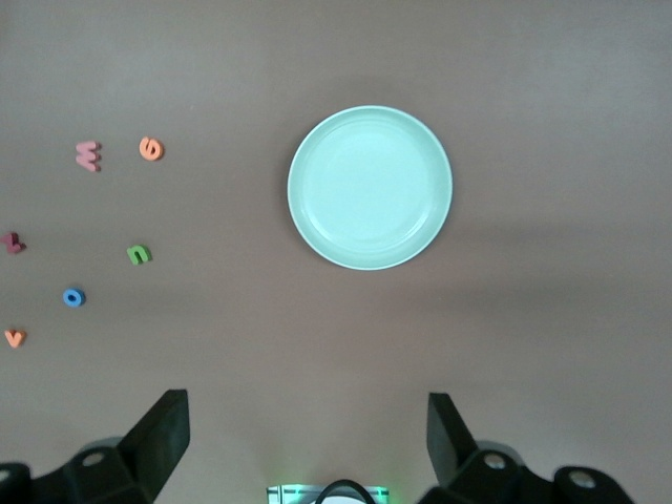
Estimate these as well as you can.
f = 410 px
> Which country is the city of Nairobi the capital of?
Nairobi is the capital of Kenya.
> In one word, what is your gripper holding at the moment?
Nothing
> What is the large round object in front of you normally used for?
It is a plate, normally used for serving or eating food.
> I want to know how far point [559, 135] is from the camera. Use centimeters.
49.4 cm, roughly.
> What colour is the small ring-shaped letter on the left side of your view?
Blue
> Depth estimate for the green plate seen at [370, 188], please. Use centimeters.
That's 51.0 cm.
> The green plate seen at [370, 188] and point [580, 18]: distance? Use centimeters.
It comes to 30.5 cm.
